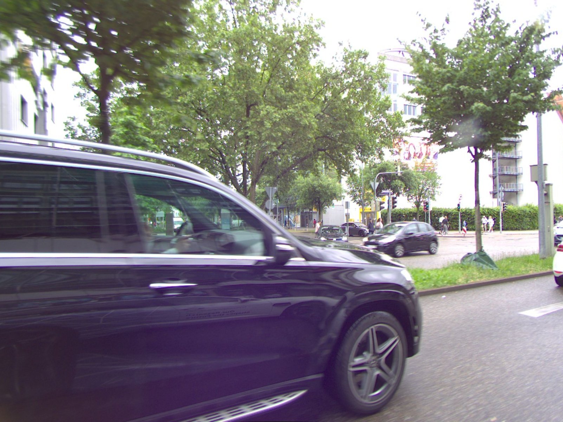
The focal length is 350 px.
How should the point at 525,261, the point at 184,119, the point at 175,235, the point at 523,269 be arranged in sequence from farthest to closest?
the point at 525,261 → the point at 523,269 → the point at 184,119 → the point at 175,235

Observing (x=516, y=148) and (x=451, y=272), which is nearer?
(x=451, y=272)

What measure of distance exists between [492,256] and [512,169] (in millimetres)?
63594

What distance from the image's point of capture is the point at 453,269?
842 centimetres

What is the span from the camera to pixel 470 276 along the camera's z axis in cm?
811

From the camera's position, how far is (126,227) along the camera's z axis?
289 centimetres

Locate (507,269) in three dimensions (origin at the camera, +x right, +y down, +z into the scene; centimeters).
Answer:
(590, 146, 911)

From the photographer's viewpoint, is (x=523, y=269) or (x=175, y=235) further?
(x=523, y=269)

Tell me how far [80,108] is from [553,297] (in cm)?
940

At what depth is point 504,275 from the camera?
28.0 ft

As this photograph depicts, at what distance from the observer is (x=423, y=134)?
10.5 m

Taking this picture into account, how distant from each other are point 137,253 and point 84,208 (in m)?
1.03

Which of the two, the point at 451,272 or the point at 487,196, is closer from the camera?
the point at 451,272

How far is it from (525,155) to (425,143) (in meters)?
66.8

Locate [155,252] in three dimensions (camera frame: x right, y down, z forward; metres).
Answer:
(-1.01, 0.32, 2.76)

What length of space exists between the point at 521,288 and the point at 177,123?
25.1 feet

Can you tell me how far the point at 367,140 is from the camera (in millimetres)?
24546

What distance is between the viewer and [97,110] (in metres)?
4.47

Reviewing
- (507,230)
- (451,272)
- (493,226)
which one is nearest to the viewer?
(451,272)

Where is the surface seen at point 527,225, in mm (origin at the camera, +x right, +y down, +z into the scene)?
(28930, 1696, 41194)

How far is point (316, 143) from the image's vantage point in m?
31.9

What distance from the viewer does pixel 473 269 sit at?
8.72 metres

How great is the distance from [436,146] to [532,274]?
397cm
